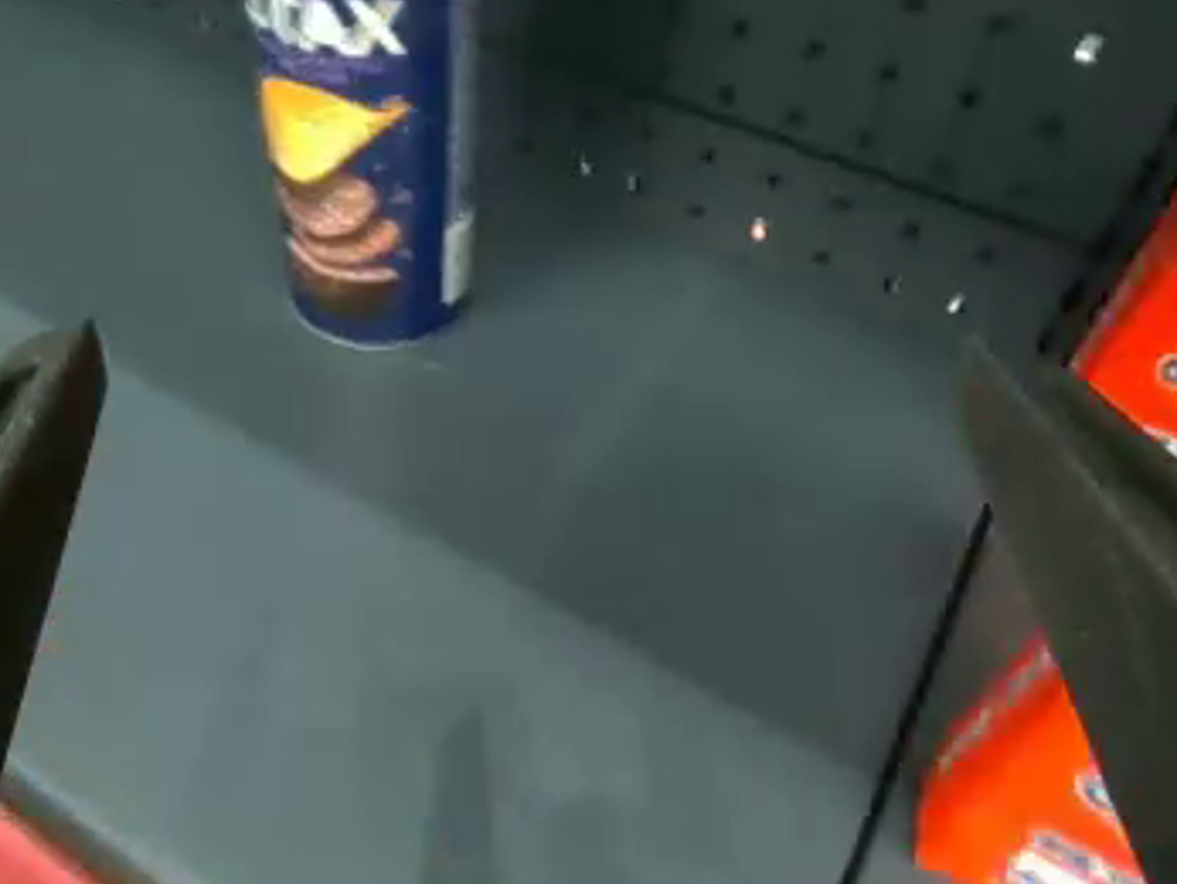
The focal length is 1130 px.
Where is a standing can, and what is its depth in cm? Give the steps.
Pixel: (362, 59)
Endpoints: (260, 64), (474, 64)
Size in pixels = 474 - 260 = 214 px
Actual size ~ 6.2 cm
Distance from the camera = focal length * actual size / size in pixels = 1130 * 6.2 / 214 = 32.7 cm
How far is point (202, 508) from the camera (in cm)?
35.8
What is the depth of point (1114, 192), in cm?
34.9
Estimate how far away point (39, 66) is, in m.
0.515
